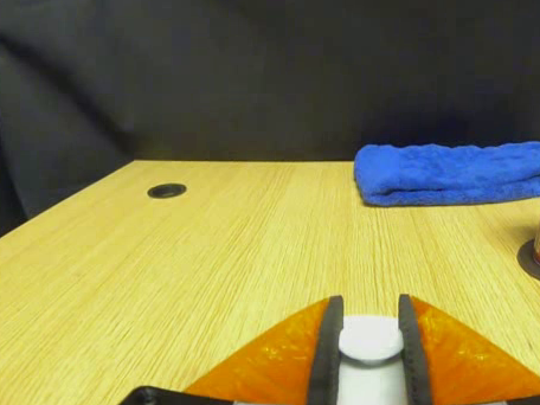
How far back from the lens is point x=280, y=278?
Options: 86.8 cm | 31.5 cm | 52.3 cm | 144.1 cm
31.5 cm
How far back from the lens is the white teacup lid at x=371, y=340?
Options: 12.0 cm | 8.4 cm
12.0 cm
How far back from the lens is point x=207, y=154?
Options: 95.0 cm | 66.0 cm
66.0 cm
How far back from the lens is point x=381, y=47?
Options: 49.0 cm | 90.7 cm
49.0 cm
How far back from the lens is point x=206, y=194?
Options: 297.0 cm | 93.4 cm | 52.4 cm | 166.6 cm
52.4 cm
